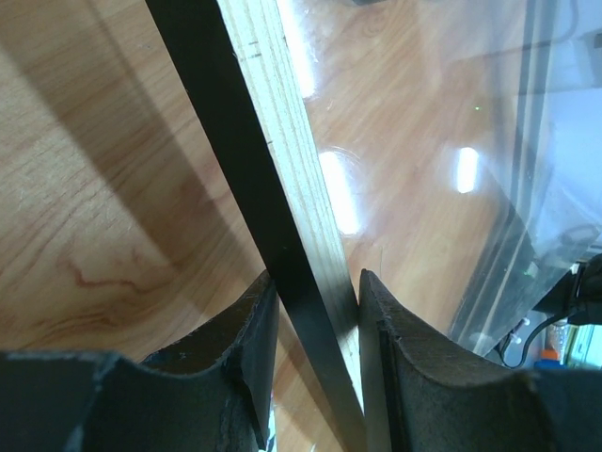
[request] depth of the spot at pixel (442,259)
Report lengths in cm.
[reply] 32.3cm
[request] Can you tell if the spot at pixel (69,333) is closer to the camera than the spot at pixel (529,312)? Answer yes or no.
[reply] yes
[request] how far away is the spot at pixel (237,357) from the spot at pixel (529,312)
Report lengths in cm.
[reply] 55.7cm
